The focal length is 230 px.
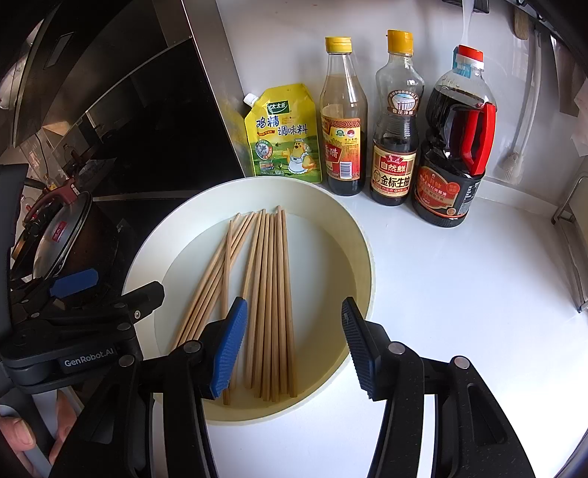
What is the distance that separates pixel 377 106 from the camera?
0.278 meters

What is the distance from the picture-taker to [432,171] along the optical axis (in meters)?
0.250

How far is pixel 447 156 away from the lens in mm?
225

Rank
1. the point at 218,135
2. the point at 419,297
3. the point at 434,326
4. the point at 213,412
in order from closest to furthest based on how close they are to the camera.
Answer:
the point at 213,412
the point at 434,326
the point at 419,297
the point at 218,135

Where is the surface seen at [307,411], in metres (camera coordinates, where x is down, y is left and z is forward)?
(0.174, -0.014, 0.183)

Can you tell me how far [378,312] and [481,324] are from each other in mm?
144

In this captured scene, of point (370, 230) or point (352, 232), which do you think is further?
point (370, 230)

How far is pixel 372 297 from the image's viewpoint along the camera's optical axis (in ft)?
0.562

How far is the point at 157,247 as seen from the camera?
281mm

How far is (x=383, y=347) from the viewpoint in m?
0.073

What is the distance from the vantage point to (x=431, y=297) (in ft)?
0.776

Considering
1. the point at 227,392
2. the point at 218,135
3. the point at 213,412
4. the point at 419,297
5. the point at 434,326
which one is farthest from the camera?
the point at 218,135

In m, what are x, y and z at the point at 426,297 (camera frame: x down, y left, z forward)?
(0.070, -0.161, 0.238)

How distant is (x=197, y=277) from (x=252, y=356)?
133 millimetres

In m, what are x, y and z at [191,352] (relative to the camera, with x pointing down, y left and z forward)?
(0.041, 0.038, 0.071)

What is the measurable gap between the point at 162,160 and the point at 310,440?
1.674ft

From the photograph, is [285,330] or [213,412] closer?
[213,412]

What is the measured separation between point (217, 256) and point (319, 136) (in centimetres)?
24.5

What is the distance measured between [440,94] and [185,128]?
0.370 m

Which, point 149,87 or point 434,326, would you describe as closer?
point 434,326

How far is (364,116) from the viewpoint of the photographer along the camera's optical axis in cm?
26.0

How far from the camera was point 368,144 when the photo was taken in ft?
1.021

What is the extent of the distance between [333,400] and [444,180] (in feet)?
0.950
